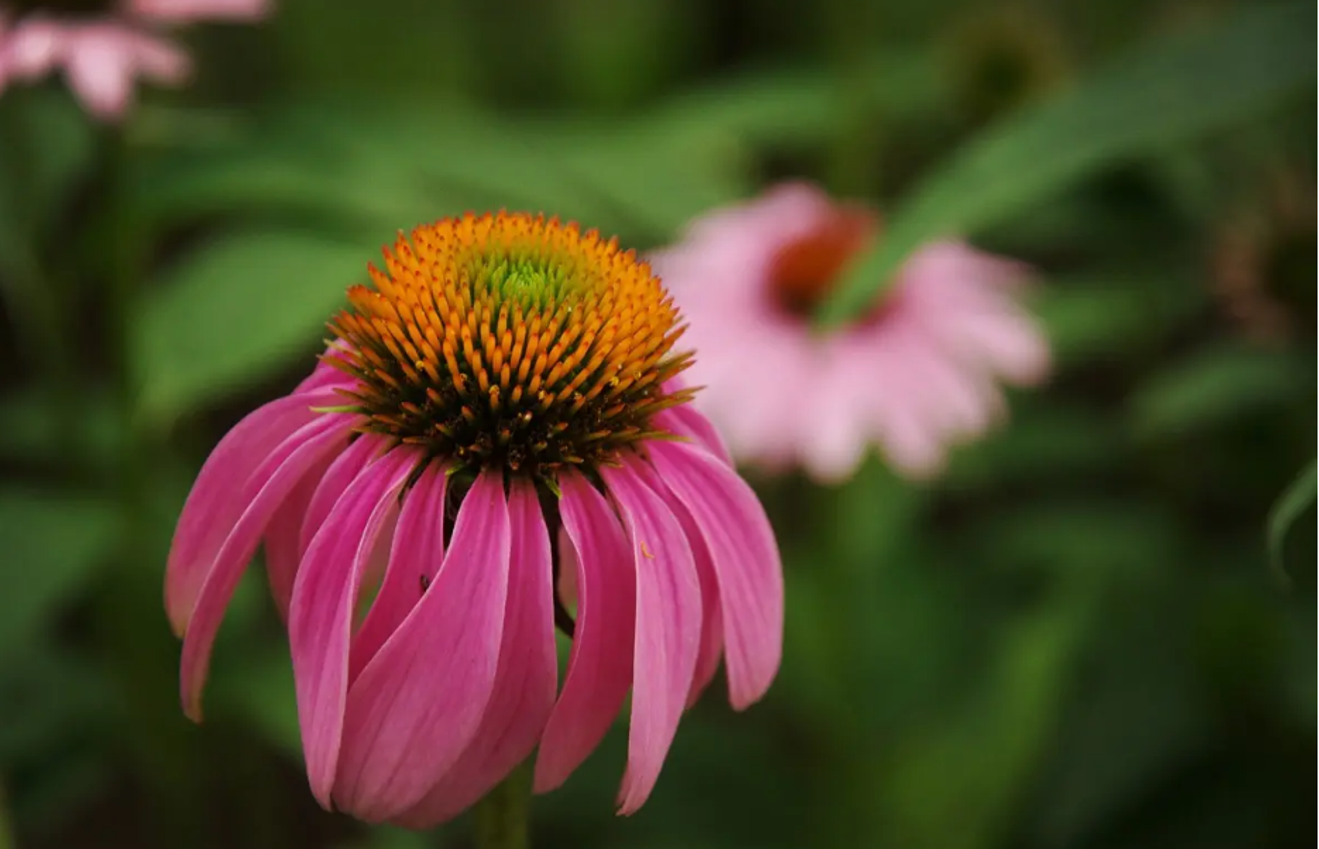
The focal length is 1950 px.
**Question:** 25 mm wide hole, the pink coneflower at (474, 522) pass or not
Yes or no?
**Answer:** no

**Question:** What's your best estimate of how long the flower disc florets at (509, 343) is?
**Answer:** approximately 35 mm

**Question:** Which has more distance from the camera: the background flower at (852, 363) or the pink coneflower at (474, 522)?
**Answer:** the background flower

